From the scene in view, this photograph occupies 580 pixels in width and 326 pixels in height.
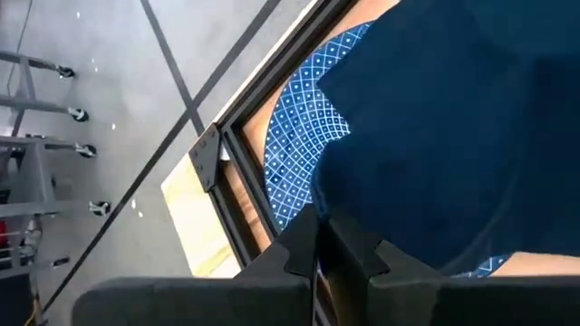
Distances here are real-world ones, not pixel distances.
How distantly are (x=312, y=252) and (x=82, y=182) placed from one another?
116.77 inches

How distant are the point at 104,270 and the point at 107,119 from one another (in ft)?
3.719

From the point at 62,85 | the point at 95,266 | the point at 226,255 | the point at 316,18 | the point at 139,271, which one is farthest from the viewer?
the point at 62,85

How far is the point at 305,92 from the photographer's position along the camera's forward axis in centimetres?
26.9

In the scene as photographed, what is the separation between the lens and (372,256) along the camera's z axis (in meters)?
0.065

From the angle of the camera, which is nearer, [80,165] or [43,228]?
[80,165]

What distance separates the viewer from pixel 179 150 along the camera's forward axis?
166.1 centimetres

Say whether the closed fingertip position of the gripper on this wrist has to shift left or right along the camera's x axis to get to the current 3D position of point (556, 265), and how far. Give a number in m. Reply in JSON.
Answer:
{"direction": "right", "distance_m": 0.149}

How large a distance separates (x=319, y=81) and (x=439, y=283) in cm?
22.0

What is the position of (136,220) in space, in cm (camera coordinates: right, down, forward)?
(-102.9, 36.0, 192.2)

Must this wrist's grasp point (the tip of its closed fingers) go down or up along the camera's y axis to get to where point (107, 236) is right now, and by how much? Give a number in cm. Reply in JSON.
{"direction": "down", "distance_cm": 50.9}

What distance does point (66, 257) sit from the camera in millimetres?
2535

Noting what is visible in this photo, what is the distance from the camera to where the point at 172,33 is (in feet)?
5.834

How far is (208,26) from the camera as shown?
5.165 ft

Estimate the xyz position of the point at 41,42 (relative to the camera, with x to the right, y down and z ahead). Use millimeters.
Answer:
(-2728, -1345, 3153)

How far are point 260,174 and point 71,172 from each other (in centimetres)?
298.6

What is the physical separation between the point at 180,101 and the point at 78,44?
5.592 ft

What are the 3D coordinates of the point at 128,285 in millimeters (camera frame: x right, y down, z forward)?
(-19, 14, 34)

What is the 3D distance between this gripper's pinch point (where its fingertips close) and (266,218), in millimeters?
189

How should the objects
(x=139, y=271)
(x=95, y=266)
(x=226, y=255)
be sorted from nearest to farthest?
(x=226, y=255) < (x=139, y=271) < (x=95, y=266)

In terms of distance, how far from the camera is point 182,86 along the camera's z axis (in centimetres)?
168.8

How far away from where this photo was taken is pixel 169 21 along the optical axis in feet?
5.934

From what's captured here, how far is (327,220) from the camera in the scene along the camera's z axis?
9.0cm

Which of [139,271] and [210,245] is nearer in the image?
[210,245]

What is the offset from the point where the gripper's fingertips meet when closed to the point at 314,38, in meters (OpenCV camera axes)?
(0.011, -0.142, 0.171)

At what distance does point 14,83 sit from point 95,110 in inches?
29.68

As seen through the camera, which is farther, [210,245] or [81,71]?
[81,71]
